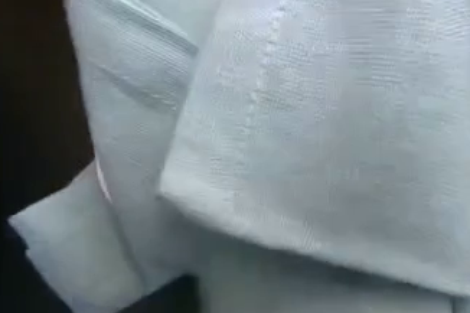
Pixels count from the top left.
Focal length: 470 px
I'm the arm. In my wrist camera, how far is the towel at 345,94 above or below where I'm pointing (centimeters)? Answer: up by 4.6 cm
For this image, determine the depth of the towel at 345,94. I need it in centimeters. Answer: 8.7 cm
